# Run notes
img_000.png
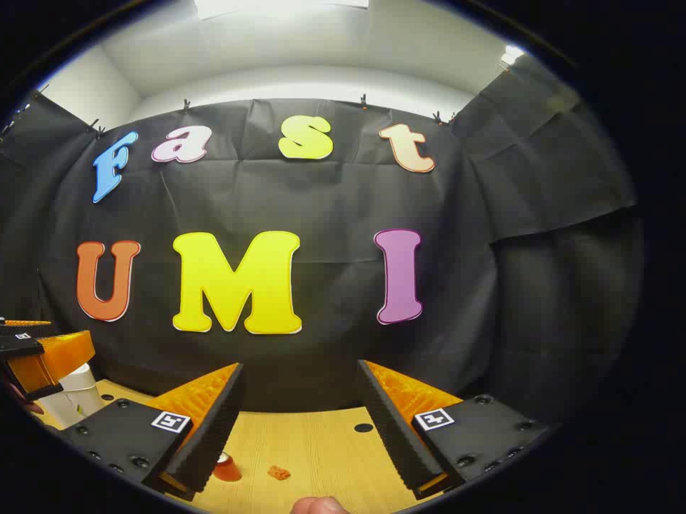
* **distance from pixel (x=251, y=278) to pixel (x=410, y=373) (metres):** 0.579
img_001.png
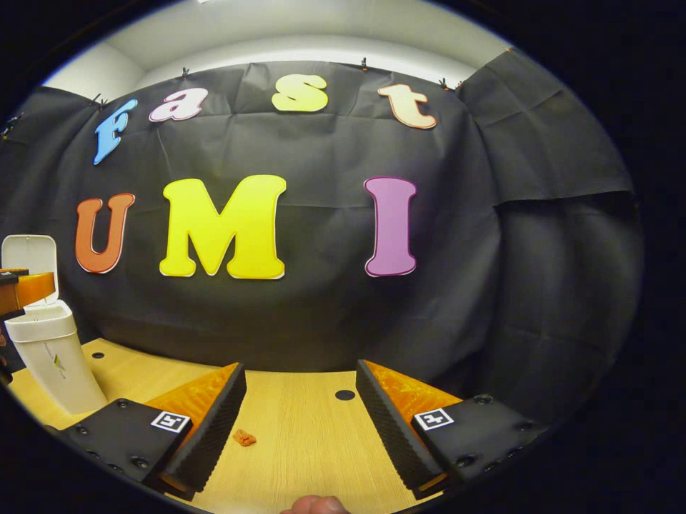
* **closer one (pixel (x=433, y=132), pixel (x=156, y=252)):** pixel (x=156, y=252)
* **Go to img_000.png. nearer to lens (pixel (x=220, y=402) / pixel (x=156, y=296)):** pixel (x=220, y=402)
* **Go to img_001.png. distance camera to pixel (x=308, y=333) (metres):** 0.580
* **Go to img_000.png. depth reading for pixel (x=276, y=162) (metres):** 0.659
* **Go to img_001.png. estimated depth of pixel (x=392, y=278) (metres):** 0.601
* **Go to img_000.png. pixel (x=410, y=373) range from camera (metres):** 0.613
